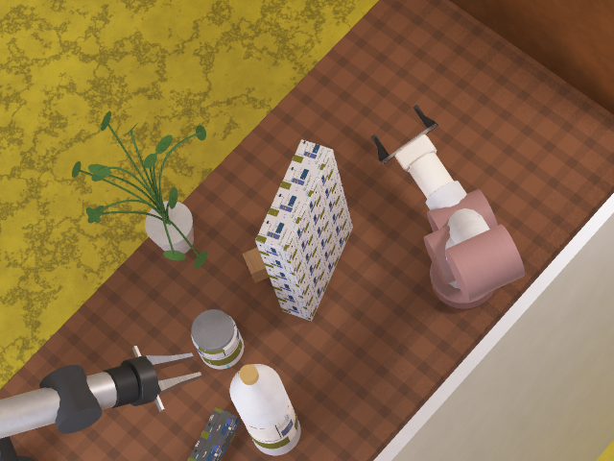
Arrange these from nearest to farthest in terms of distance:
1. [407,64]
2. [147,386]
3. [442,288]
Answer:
[147,386] < [442,288] < [407,64]

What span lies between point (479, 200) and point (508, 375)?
17.02 inches

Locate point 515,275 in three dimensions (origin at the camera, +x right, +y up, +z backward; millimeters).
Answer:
(337, -72, -2856)

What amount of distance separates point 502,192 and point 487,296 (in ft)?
0.71

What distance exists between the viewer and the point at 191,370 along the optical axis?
3.21 meters

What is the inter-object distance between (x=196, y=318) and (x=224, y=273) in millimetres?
168

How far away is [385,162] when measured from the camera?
320.8 centimetres

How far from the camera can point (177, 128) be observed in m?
4.30

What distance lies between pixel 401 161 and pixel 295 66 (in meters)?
1.20

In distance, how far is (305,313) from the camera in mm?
3193

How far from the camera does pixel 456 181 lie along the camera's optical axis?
315.3 centimetres

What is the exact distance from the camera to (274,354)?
3.20 m

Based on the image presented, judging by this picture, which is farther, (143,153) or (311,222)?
(143,153)

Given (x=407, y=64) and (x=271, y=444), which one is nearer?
(x=271, y=444)

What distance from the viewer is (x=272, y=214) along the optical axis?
2.96 m

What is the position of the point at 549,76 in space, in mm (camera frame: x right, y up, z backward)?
(461, 293, -3362)

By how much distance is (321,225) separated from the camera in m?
3.08
